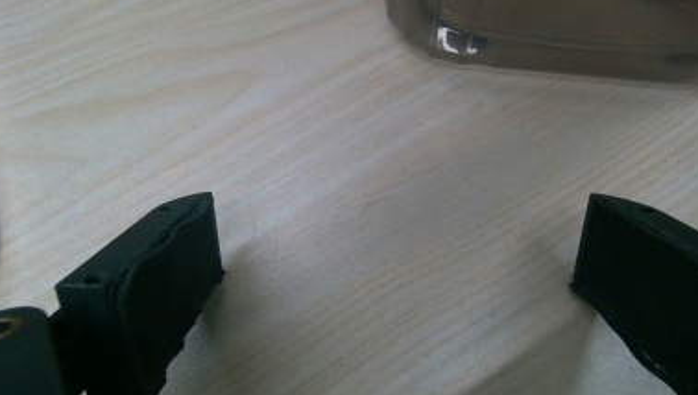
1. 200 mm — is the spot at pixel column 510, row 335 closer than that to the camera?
Yes.
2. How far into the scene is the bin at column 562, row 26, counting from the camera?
Approx. 5.3 in.
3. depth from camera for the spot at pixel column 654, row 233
Approx. 2.6 in.
